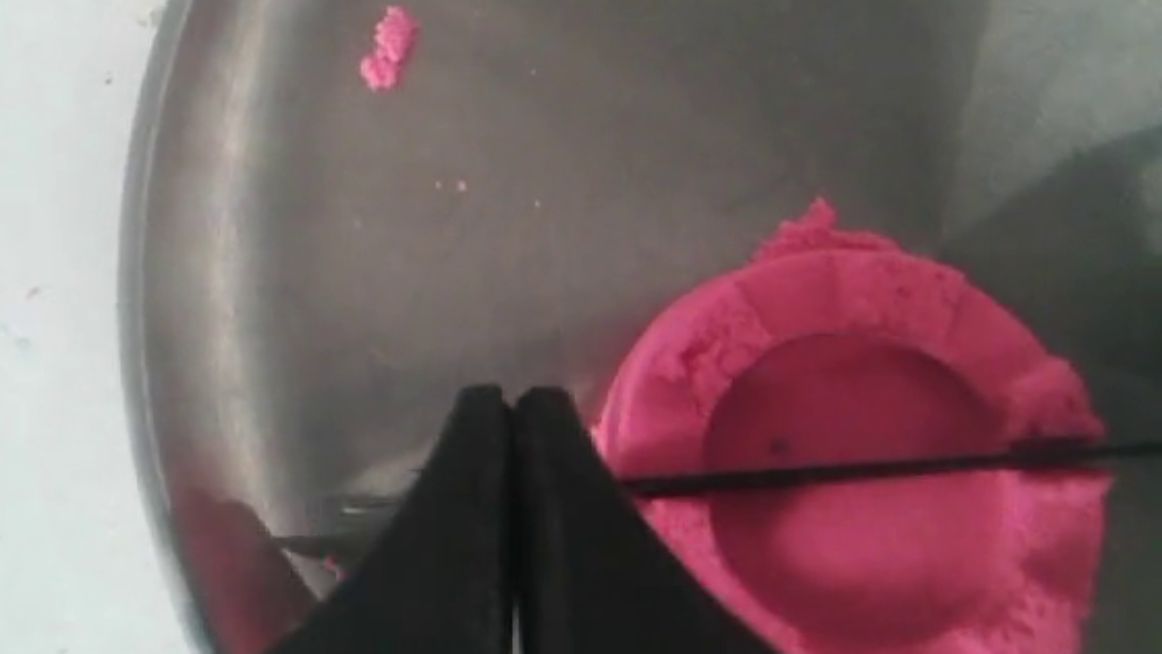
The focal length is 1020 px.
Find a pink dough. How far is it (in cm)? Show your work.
Pixel: (393, 34)
Edge pixels: (373, 87), (406, 11)
Size in pixels = sqrt((406 - 373)^2 + (87 - 11)^2) = 83 px
True size: about 1.5 cm
Distance from the camera = focal length * true size / size in pixels = 1020 * 1.5 / 83 = 18.4 cm
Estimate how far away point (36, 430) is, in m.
0.176
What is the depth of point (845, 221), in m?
0.176
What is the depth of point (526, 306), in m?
0.177
